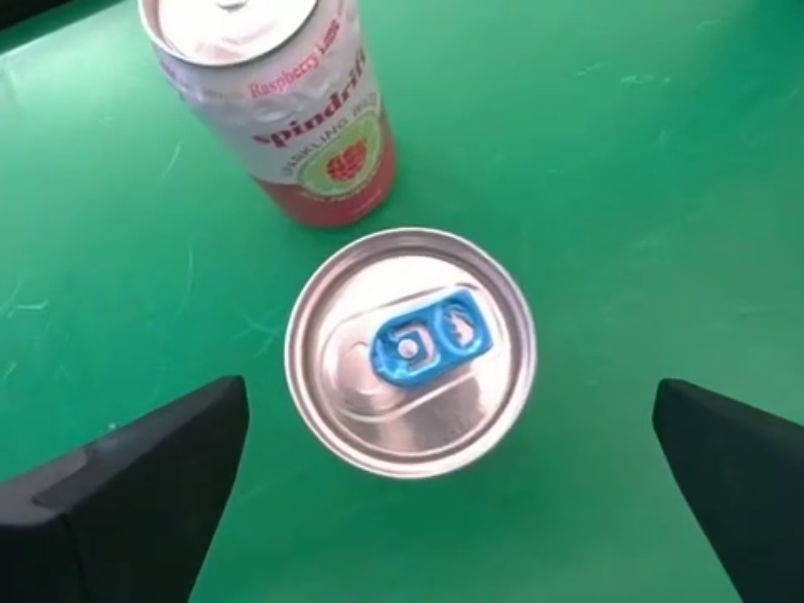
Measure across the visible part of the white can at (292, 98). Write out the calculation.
Physical size ~ 5.9 cm
Edges: (206, 122), (374, 76)
Apparent size = sqrt((374 - 206)**2 + (122 - 76)**2) = 174 px
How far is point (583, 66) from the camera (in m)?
0.270
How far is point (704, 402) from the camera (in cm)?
9.2
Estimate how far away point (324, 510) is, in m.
0.238
